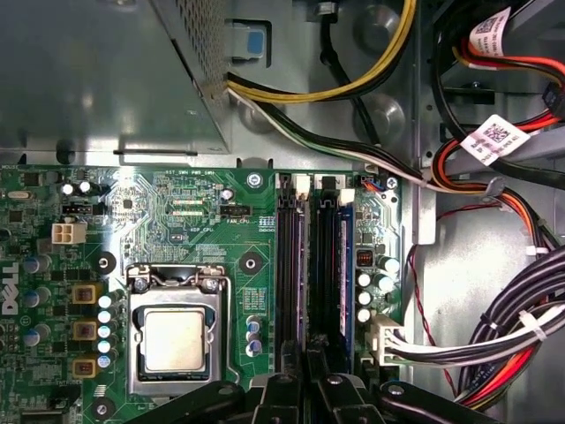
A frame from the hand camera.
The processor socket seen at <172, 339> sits 17.6 cm from the camera.
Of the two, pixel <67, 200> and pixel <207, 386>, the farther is pixel <67, 200>.
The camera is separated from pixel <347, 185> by 17.1 cm.
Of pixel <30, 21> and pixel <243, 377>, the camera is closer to pixel <30, 21>.
